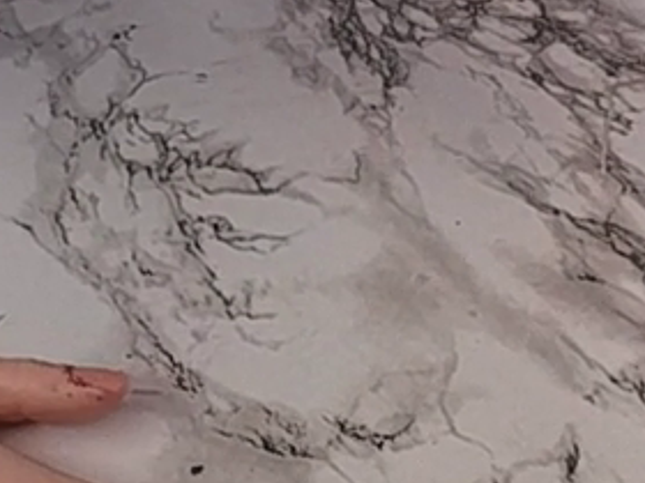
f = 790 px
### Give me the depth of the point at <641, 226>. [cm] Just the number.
24.0

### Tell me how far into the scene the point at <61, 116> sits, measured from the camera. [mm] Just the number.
300

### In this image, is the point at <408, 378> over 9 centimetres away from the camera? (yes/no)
Yes

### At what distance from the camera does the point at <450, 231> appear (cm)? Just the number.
24.3

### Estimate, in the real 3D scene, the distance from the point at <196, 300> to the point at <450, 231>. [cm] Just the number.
8.0

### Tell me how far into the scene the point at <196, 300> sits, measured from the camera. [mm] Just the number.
224

